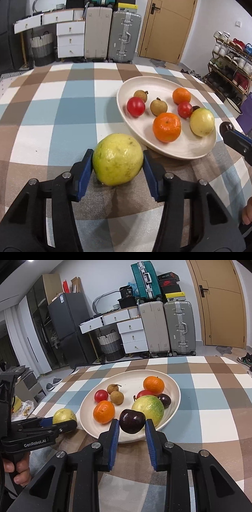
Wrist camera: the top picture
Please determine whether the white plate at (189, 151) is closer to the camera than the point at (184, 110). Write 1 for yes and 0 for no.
1

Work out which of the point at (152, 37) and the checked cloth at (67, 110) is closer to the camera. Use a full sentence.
Of the point at (152, 37) and the checked cloth at (67, 110), the lower depth value goes to the checked cloth at (67, 110).

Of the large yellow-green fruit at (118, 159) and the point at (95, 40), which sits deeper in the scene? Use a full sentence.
Between the large yellow-green fruit at (118, 159) and the point at (95, 40), the greater distance from the camera belongs to the point at (95, 40).

